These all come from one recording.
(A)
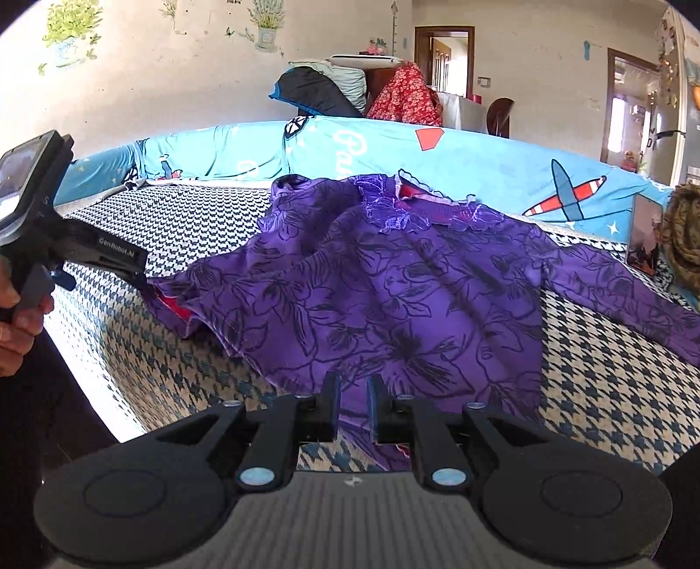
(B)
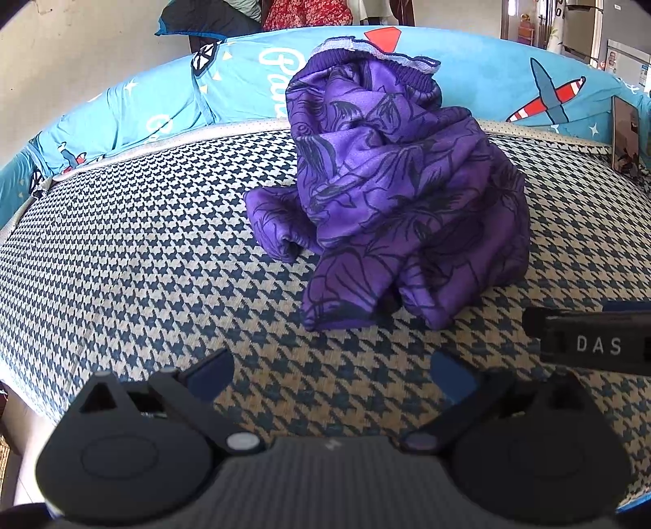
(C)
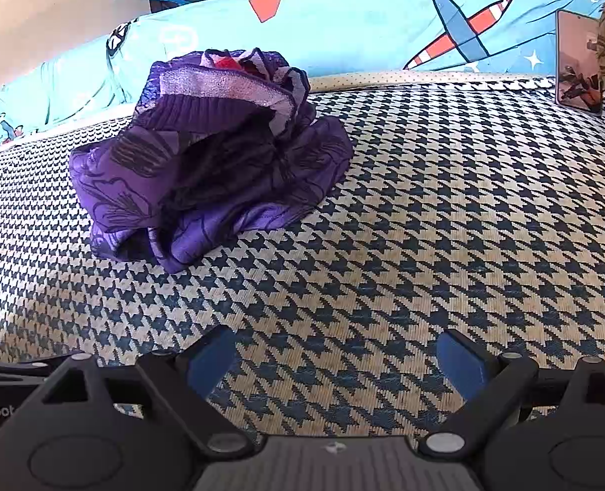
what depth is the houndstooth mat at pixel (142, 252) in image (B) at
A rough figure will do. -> About 335 mm.
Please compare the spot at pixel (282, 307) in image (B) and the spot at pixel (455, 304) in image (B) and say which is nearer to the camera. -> That's the spot at pixel (455, 304) in image (B).
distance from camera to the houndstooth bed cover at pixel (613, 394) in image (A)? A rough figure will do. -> 204 mm.
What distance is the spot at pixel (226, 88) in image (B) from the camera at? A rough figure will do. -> 455 mm from the camera.
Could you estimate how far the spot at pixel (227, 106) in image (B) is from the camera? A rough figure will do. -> The spot at pixel (227, 106) in image (B) sits about 477 mm away.
